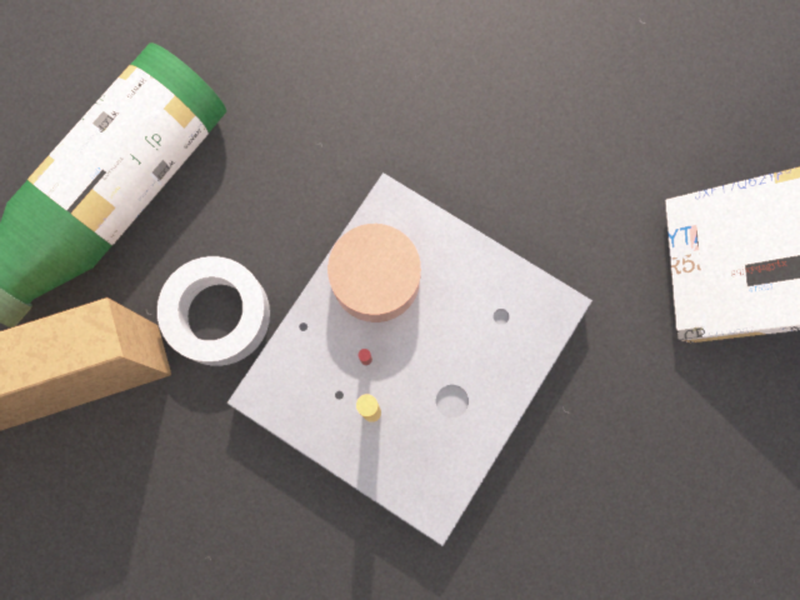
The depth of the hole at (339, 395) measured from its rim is 5 mm.
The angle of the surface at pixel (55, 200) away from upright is 83 degrees.
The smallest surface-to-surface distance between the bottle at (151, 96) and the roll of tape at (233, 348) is 33 mm.
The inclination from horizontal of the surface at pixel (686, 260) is 44 degrees.
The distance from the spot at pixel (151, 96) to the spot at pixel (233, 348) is 125 mm.
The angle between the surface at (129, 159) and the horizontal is 37 degrees.
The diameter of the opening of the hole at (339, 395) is 4 mm.
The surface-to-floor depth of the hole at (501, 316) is 4 mm.
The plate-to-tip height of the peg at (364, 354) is 17 mm.
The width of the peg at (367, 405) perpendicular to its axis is 9 mm.
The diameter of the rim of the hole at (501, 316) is 8 mm.
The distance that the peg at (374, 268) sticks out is 23 mm.
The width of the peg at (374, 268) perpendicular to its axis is 43 mm.
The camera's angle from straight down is 11 degrees.
